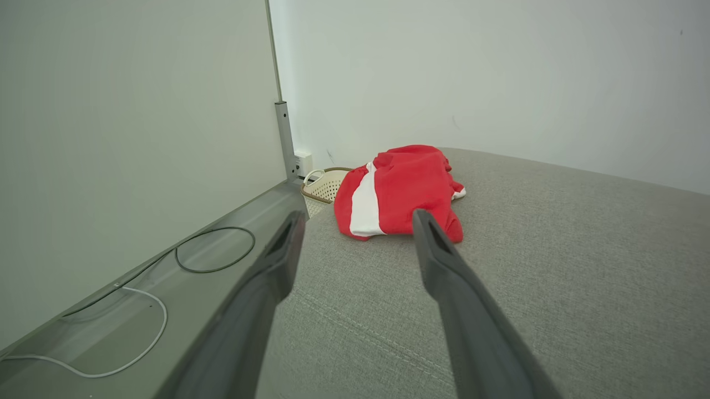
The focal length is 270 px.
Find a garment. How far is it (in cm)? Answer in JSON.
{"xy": [402, 183], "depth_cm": 33.2}
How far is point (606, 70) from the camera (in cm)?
50.2
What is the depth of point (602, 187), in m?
0.36
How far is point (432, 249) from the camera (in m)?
0.08
